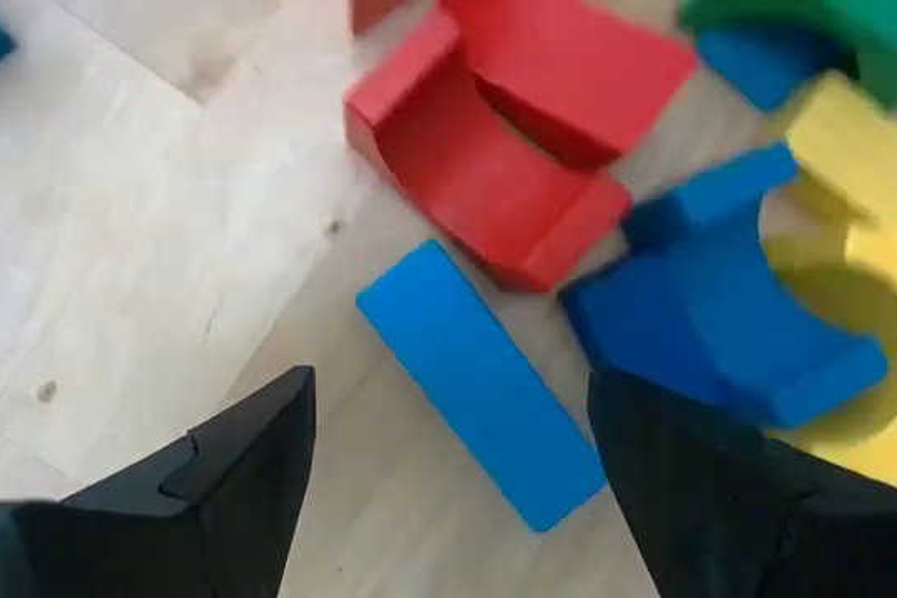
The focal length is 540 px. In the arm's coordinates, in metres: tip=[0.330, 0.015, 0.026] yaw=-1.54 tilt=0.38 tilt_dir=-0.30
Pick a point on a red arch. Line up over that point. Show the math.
Red arch: at (515, 147)
Spot straight below the gripper: (435, 387)
Gap right in the picture ≈ 0.020 m
Gap up in the picture ≈ 0.057 m
Picture right, in the arm's axes = (cos(yaw), sin(yaw)) = (cos(-1.54), sin(-1.54)) = (0.031, -1.000)
Picture up, in the arm's axes = (-sin(yaw), cos(yaw)) = (1.000, 0.031)
Move = gap right × picture right + gap up × picture up = 0.020 × (0.031, -1.000) + 0.057 × (1.000, 0.031) = (0.058, -0.018) m
Goal = tip + move = (0.330, 0.015) + (0.058, -0.018) = (0.388, -0.003) m
Distance to move = √(0.058² + (-0.018)²) = 0.061 m
Lined up to begin with (within 0.02 m)? 0.061 ≥ 0.02, so no
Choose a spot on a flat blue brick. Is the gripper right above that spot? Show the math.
Flat blue brick: at (484, 386)
Spot straight below the gripper: (435, 387)
Gap right in the picture ≈ 0.011 m
Gap up in the picture ≈ 0.001 m
Picture right, in the arm's axes = (cos(yaw), sin(yaw)) = (cos(-1.54), sin(-1.54)) = (0.031, -1.000)
Picture up, in the arm's axes = (-sin(yaw), cos(yaw)) = (1.000, 0.031)
Move = gap right × picture right + gap up × picture up = 0.011 × (0.031, -1.000) + 0.001 × (1.000, 0.031) = (0.001, -0.011) m
Goal = tip + move = (0.330, 0.015) + (0.001, -0.011) = (0.331, 0.004) m
Distance to move = √(0.001² + (-0.011)²) = 0.011 m
Lined up (within 0.02 m)? 0.011 < 0.02, so yes
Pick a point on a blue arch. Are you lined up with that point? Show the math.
Blue arch: at (721, 324)
Spot straight below the gripper: (435, 387)
Gap right in the picture ≈ 0.072 m
Gap up in the picture ≈ 0.014 m
Picture right, in the arm's axes = (cos(yaw), sin(yaw)) = (cos(-1.54), sin(-1.54)) = (0.031, -1.000)
Picture up, in the arm's axes = (-sin(yaw), cos(yaw)) = (1.000, 0.031)
Move = gap right × picture right + gap up × picture up = 0.072 × (0.031, -1.000) + 0.014 × (1.000, 0.031) = (0.016, -0.072) m
Goal = tip + move = (0.330, 0.015) + (0.016, -0.072) = (0.346, -0.057) m
Distance to move = √(0.016² + (-0.072)²) = 0.074 m
Lined up (within 0.02 m)? 0.074 ≥ 0.02, so no
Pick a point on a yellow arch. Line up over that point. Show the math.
Yellow arch: at (844, 251)
Spot straight below the gripper: (435, 387)
Gap right in the picture ≈ 0.091 m
Gap up in the picture ≈ 0.030 m
Picture right, in the arm's axes = (cos(yaw), sin(yaw)) = (cos(-1.54), sin(-1.54)) = (0.031, -1.000)
Picture up, in the arm's axes = (-sin(yaw), cos(yaw)) = (1.000, 0.031)
Move = gap right × picture right + gap up × picture up = 0.091 × (0.031, -1.000) + 0.030 × (1.000, 0.031) = (0.033, -0.090) m
Goal = tip + move = (0.330, 0.015) + (0.033, -0.090) = (0.363, -0.075) m
Distance to move = √(0.033² + (-0.090)²) = 0.096 m
Lined up to begin with (within 0.02 m)? 0.096 ≥ 0.02, so no
